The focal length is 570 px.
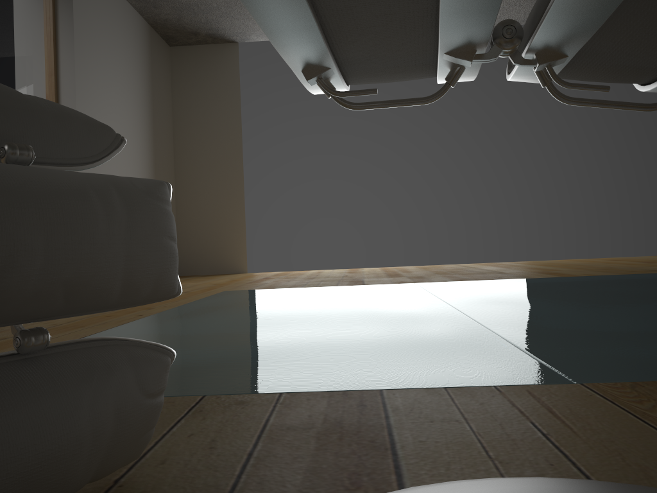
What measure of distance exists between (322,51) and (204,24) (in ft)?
18.5

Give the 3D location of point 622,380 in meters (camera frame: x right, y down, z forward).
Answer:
(0.45, 0.23, 0.87)

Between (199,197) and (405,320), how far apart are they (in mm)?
4653

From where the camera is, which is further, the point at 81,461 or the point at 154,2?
the point at 154,2

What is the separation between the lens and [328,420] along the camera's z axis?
736mm

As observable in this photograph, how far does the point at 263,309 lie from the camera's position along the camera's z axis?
216 cm

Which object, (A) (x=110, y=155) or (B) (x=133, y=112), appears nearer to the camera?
(A) (x=110, y=155)

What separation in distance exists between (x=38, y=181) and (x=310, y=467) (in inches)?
14.7

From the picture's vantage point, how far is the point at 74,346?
1.70ft

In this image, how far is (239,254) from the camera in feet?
19.6

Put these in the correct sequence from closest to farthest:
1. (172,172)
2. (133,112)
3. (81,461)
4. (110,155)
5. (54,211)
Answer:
(54,211) → (81,461) → (110,155) → (133,112) → (172,172)

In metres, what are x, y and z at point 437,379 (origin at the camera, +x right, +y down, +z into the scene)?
(0.18, 0.24, 0.93)

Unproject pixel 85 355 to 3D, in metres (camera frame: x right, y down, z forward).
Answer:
(-0.22, 0.11, 0.52)

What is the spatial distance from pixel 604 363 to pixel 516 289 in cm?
162

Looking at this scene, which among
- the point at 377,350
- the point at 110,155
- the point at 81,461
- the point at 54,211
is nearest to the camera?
the point at 54,211

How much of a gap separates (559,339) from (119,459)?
1001 millimetres

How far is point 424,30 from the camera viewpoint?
35 centimetres

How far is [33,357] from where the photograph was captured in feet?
1.59

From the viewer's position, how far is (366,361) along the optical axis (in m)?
1.10

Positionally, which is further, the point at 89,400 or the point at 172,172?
the point at 172,172

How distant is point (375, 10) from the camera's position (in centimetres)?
32

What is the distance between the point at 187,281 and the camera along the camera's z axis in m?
4.72

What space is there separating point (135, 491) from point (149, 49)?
5502 mm
